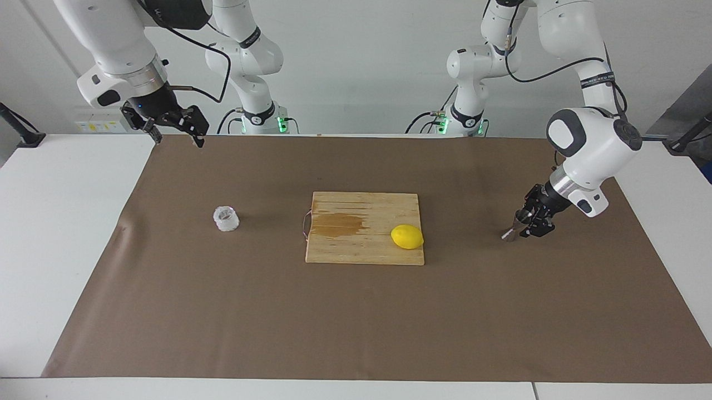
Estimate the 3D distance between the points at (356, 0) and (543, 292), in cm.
133.1
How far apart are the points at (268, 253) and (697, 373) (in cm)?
110.0
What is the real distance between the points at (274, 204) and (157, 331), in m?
0.451
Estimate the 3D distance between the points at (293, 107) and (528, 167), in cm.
126.8
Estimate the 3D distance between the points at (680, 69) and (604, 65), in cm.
152.3
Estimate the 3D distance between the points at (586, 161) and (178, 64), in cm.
176.9
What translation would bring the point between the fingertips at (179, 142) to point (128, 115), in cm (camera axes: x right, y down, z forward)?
-5.7, -3.8, -8.0
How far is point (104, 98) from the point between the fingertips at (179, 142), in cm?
20.1
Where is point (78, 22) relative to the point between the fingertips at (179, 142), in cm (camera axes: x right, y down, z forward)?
1.1, -11.1, -28.1
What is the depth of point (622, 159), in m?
0.663
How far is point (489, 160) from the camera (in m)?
1.180
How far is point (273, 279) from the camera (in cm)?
92.3
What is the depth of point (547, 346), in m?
0.827
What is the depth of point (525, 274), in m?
0.939
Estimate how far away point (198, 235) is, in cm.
99.8
